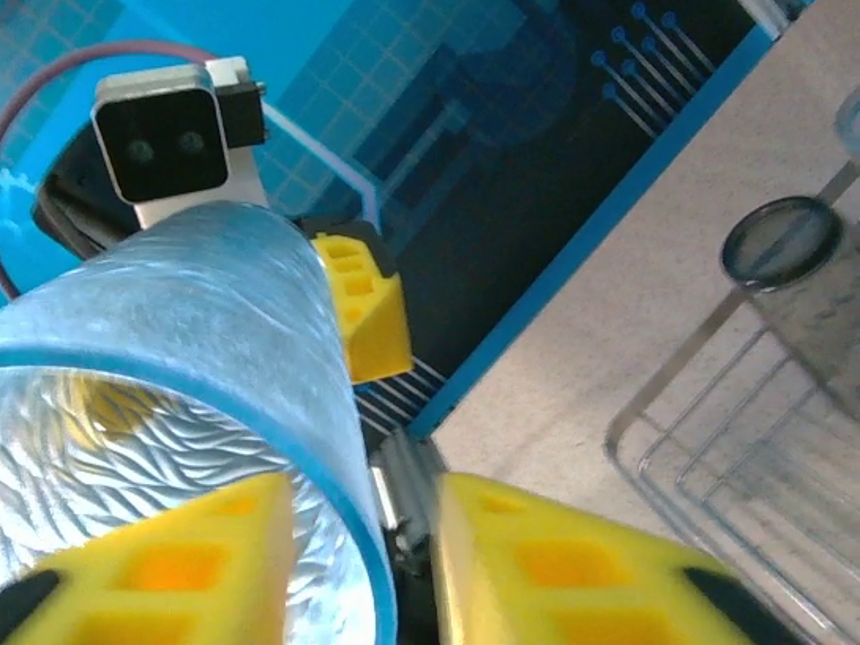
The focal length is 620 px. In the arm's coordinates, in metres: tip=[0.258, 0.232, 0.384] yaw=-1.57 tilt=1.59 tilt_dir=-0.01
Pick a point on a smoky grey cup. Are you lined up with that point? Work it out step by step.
Smoky grey cup: at (781, 245)
Going straight down, the gripper lands at: (366, 503)
Error right in the picture ≈ 0.108 m
Error up in the picture ≈ 0.236 m
Picture right, in the arm's axes = (cos(yaw), sin(yaw)) = (cos(-1.57), sin(-1.57)) = (0.001, -1.000)
Picture up, in the arm's axes = (-sin(yaw), cos(yaw)) = (1.000, 0.001)
Move = error right × picture right + error up × picture up = 0.108 × (0.001, -1.000) + 0.236 × (1.000, 0.001) = (0.236, -0.108) m
New position = tip + move = (0.258, 0.232) + (0.236, -0.108) = (0.494, 0.124) m
Length of the move = √(0.236² + (-0.108)²) = 0.260 m
Lined up (within 0.02 m)? 0.260 ≥ 0.02, so no
